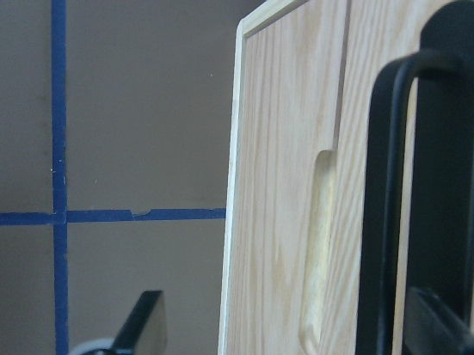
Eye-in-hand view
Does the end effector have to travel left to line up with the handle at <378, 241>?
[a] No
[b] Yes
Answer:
[a]
